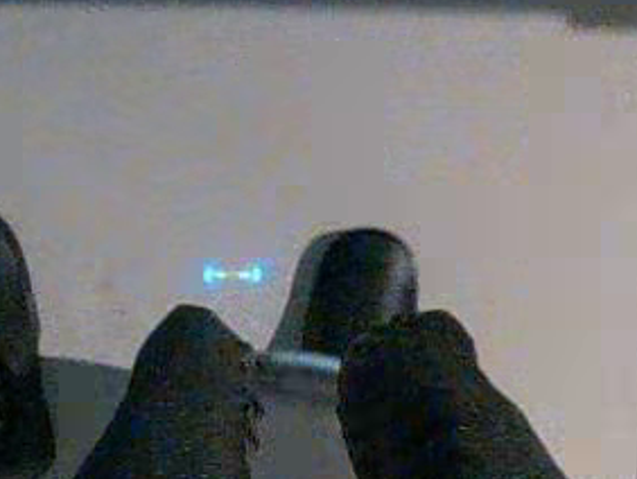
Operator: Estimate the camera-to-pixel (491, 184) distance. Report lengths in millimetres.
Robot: 582 mm.
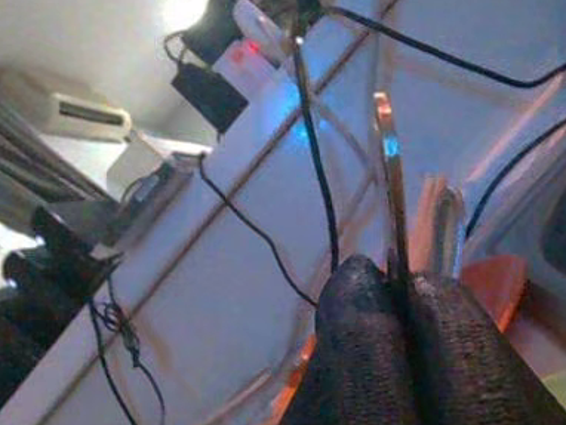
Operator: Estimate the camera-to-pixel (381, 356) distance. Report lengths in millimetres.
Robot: 69 mm.
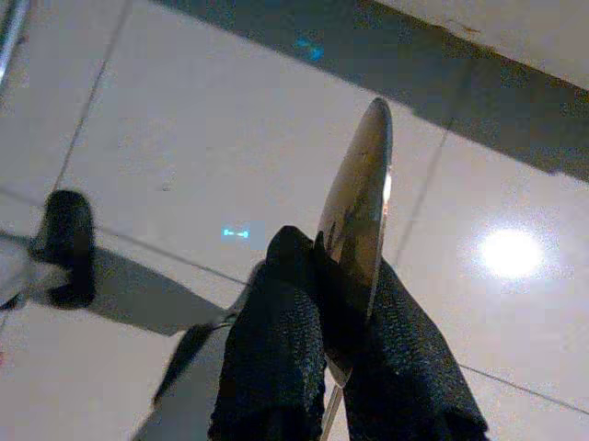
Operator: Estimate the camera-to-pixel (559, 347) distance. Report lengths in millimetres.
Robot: 608 mm.
